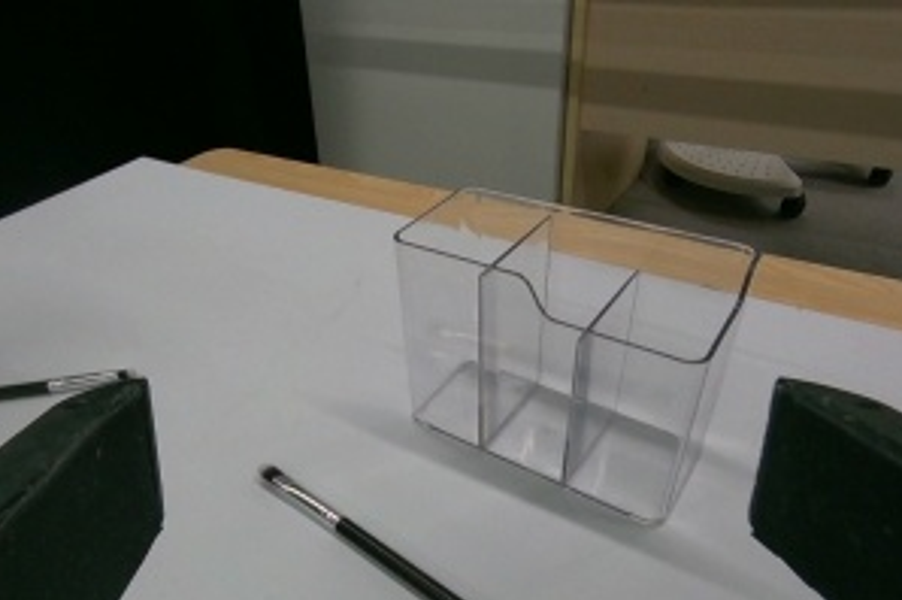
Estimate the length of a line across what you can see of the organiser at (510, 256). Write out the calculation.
True size ~ 11.0 cm
Opposite edges: (512, 461), (586, 214)
Size in the image = sqrt((586 - 512)**2 + (461 - 214)**2) = 258 px
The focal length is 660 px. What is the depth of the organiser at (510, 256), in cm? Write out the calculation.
Distance from the camera = focal length * true size / size in the image = 660 * 11.0 / 258 = 28.1 cm
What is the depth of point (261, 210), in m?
0.549
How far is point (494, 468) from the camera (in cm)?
30.0
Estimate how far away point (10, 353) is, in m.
0.408
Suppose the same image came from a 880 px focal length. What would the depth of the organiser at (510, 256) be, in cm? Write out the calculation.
Distance from the camera = focal length * true size / size in the image = 880 * 11.0 / 258 = 37.5 cm
